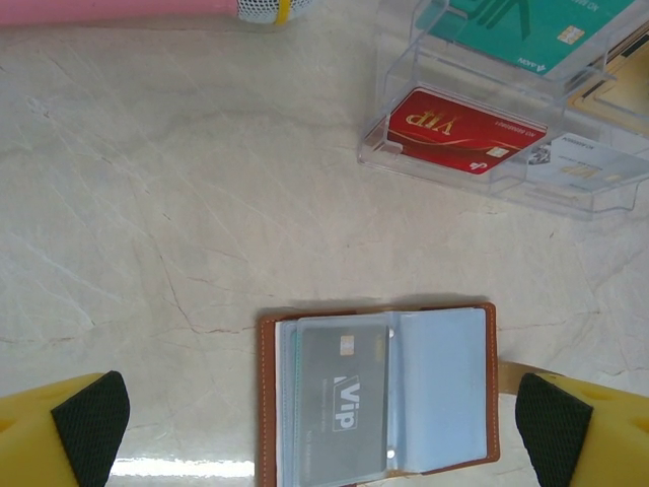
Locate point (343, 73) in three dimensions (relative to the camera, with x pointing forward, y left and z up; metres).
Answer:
(0.237, -0.015, 0.102)

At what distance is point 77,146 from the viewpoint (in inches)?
7.54

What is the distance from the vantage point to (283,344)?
0.215 m

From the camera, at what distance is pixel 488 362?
259 millimetres

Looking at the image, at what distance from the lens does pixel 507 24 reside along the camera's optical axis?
0.642 feet

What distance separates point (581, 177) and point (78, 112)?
11.96 inches

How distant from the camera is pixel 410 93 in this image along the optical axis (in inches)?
7.66

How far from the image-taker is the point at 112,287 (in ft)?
0.642

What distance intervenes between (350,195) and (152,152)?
0.111 metres

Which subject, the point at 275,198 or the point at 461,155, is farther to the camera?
the point at 461,155

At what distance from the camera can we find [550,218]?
29.0 centimetres

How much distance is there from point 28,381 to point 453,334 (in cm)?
22.8

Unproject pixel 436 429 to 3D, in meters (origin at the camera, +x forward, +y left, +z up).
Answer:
(0.242, -0.072, -0.113)

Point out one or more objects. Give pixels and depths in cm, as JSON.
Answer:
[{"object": "grey VIP card", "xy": [343, 391], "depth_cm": 22.3}]

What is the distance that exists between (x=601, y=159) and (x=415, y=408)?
0.192 metres

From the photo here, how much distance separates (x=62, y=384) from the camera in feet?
0.271

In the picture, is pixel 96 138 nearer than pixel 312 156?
Yes

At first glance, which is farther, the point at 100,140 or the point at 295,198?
the point at 295,198
